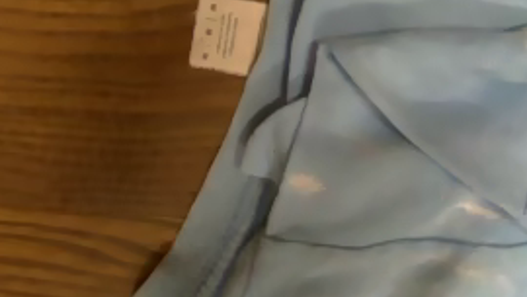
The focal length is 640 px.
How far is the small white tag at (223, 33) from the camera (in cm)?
22.6
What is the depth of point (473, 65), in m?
0.20
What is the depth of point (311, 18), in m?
0.22
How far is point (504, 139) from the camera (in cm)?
20.1
